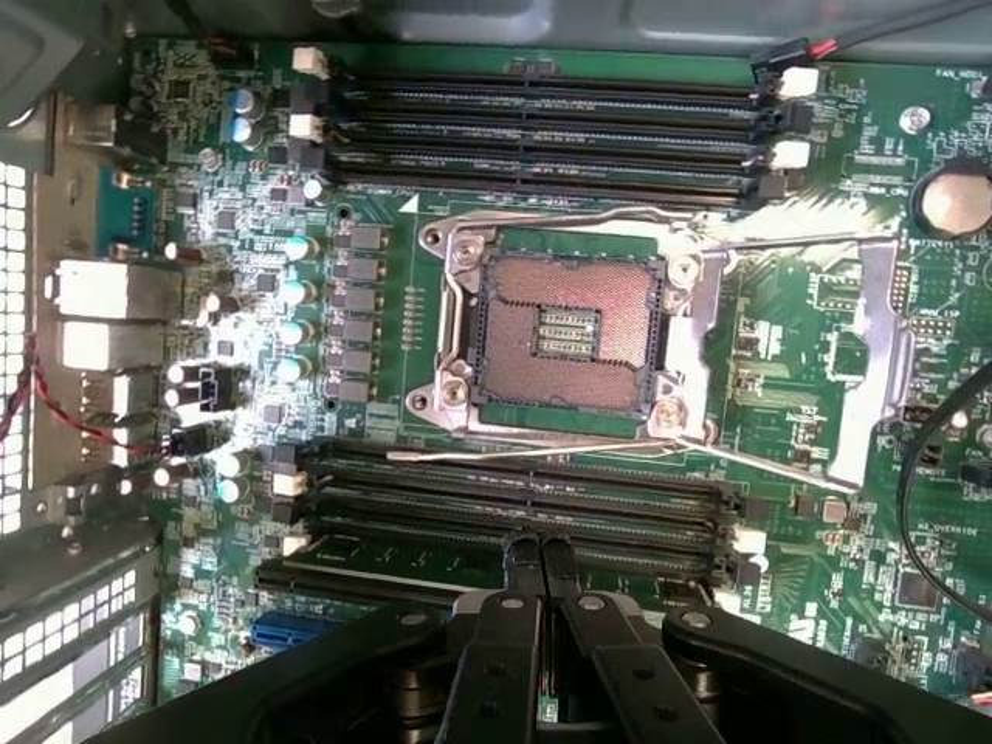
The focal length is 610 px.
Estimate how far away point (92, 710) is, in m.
0.203
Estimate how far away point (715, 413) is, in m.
0.197
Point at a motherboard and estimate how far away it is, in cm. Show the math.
Location: (684, 282)
Opposite edges: (168, 369), (972, 369)
Apparent size = 972 - 168 = 804 px
True size: about 25.9 cm
Distance = focal length * true size / apparent size = 610 * 25.9 / 804 = 19.7 cm
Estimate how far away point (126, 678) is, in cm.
21.7
